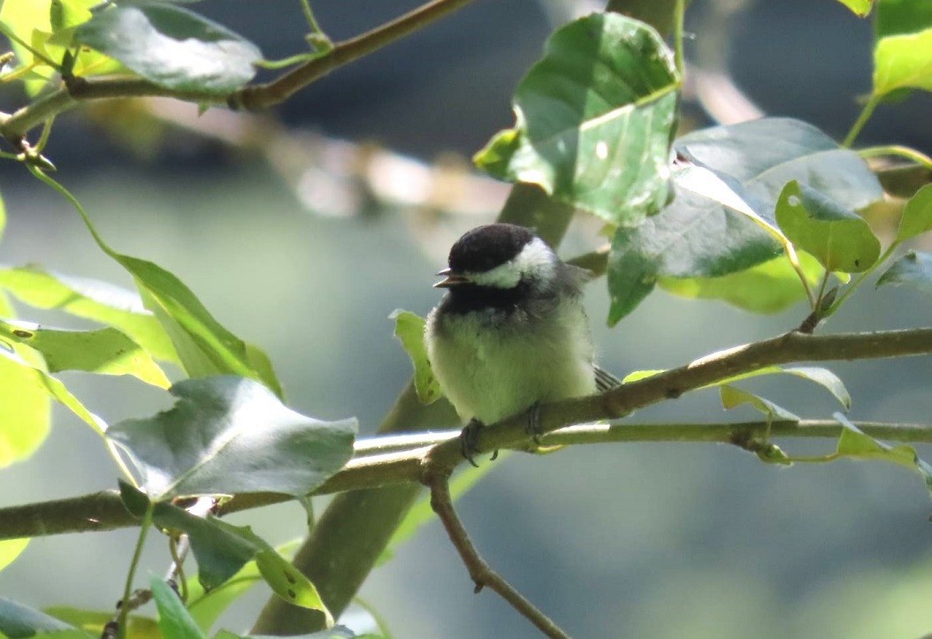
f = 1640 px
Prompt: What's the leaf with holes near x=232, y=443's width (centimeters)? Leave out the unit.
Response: 3.4

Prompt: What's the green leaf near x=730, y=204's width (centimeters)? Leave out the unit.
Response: 5.7

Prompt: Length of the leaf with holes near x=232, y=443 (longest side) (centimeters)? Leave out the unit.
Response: 7.2

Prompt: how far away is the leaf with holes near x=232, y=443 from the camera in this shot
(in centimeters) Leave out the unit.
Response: 48.2

